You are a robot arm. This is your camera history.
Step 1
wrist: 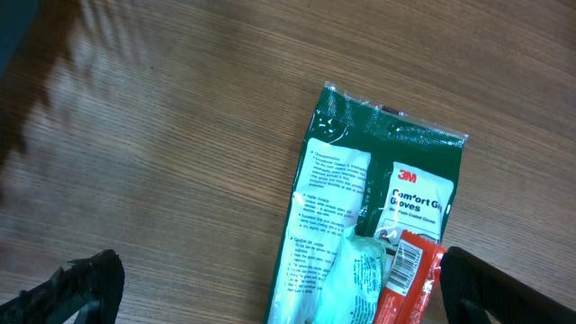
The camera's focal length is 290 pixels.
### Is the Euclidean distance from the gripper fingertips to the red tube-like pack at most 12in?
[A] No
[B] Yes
[B]

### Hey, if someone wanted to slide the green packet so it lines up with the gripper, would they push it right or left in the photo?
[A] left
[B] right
[A]

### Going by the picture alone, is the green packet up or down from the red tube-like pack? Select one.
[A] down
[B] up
[B]

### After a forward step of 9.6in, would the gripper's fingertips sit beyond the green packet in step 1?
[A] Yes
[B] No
[A]

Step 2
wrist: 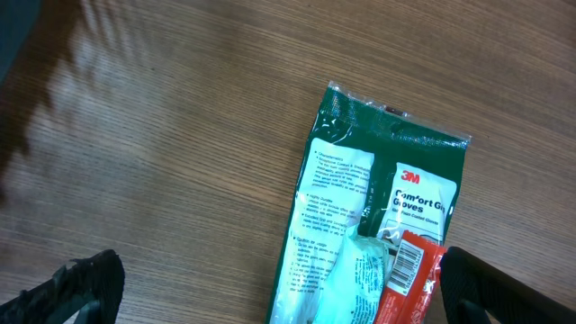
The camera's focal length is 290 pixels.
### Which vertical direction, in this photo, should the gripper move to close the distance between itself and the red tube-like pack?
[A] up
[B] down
[B]

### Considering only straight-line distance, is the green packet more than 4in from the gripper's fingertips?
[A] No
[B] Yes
[B]

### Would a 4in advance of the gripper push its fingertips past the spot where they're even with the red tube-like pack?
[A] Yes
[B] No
[A]

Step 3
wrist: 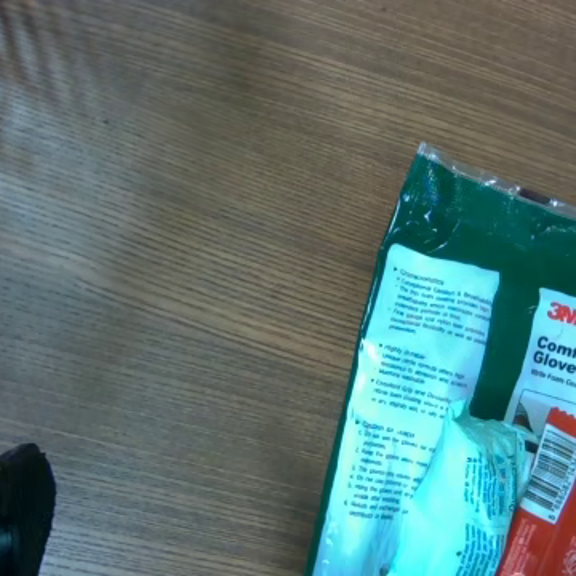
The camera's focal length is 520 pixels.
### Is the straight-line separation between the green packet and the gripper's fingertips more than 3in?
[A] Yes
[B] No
[A]

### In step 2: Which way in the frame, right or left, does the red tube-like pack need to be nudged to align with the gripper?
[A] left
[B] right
[A]

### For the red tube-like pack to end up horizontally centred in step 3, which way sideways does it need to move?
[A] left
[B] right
[A]

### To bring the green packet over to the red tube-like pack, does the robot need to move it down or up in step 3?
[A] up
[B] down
[B]

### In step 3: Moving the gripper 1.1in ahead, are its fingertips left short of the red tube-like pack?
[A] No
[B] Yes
[B]

